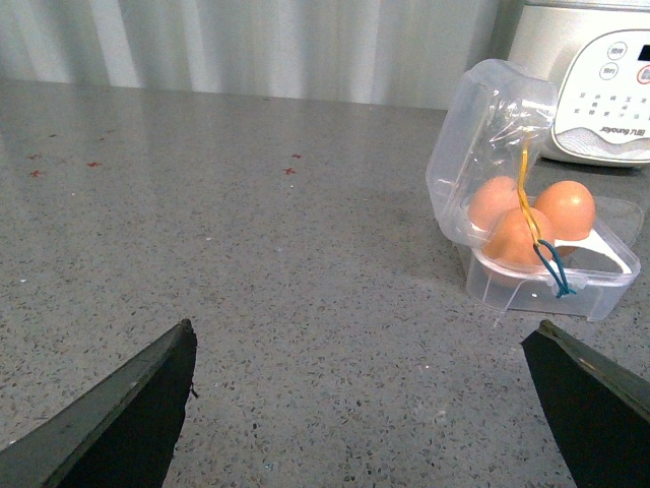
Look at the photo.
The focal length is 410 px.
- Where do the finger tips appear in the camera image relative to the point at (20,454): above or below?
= above
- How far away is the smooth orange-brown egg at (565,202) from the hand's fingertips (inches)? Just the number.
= 9.4
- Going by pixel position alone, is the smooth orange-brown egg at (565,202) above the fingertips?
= yes
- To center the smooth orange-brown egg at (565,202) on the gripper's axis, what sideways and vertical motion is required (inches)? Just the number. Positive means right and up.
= 6.1, -1.6
